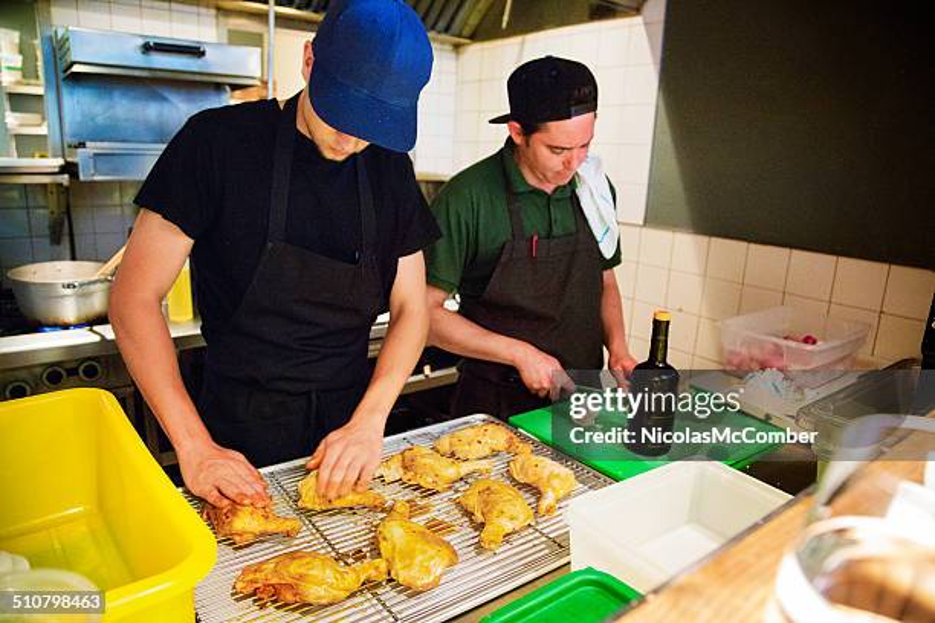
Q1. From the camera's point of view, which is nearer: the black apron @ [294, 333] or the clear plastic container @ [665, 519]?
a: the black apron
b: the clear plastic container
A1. b: the clear plastic container

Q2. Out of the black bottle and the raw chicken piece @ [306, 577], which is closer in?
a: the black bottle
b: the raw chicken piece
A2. b: the raw chicken piece

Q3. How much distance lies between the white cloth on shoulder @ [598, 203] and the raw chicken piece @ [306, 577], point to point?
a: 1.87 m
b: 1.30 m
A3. b: 1.30 m

